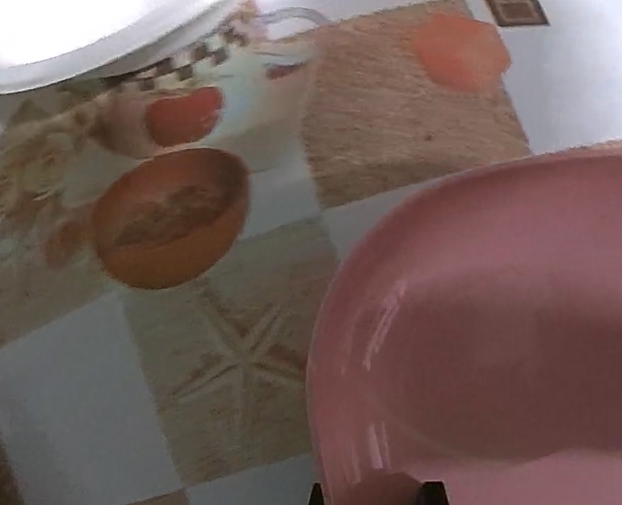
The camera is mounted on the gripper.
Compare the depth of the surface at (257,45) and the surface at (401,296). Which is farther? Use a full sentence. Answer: As for the surface at (257,45) and the surface at (401,296), the farther away is the surface at (257,45).
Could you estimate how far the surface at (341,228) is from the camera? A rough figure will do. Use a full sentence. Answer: The camera sees the surface at (341,228) at a depth of 15cm.
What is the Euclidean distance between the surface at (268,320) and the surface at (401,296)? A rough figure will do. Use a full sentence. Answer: The segment joining the surface at (268,320) and the surface at (401,296) has a length of 4cm.
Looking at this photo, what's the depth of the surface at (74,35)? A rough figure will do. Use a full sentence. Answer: The distance between the lens and the surface at (74,35) is 17cm.
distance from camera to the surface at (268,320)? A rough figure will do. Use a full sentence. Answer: The camera sees the surface at (268,320) at a depth of 15cm.
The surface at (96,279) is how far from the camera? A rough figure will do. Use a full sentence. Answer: The camera is separated from the surface at (96,279) by 15cm.
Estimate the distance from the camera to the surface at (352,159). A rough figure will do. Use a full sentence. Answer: Measured from the camera, the surface at (352,159) is 15cm away.
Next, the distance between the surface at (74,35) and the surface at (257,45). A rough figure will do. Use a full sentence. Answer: The surface at (74,35) and the surface at (257,45) sit about 7cm from each other.
